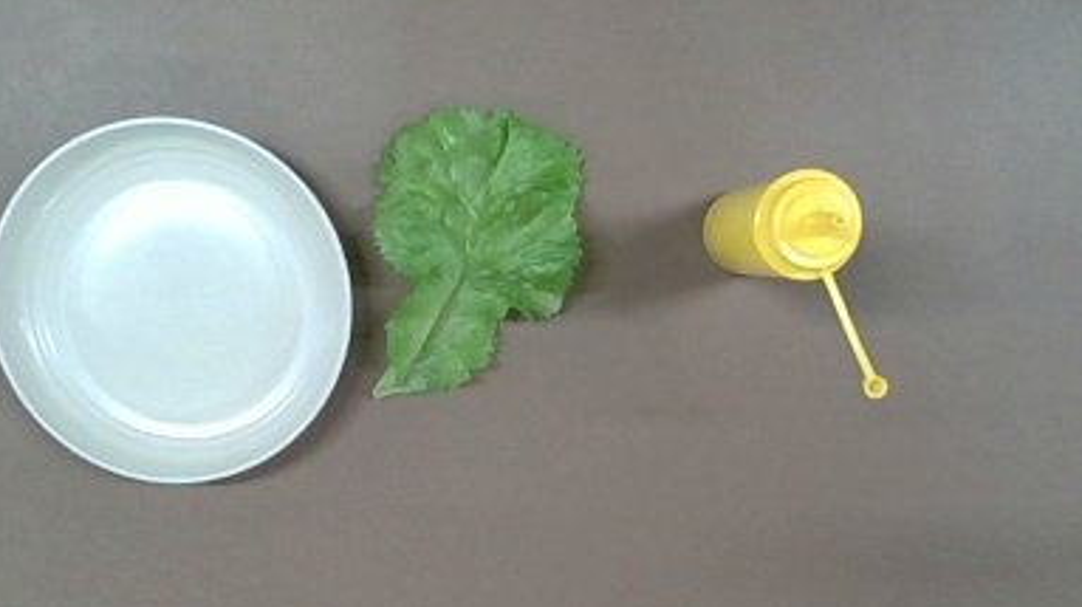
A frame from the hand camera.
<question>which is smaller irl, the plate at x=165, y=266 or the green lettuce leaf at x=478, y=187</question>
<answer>green lettuce leaf</answer>
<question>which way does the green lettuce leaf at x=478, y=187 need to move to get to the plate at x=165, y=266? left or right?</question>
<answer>left</answer>
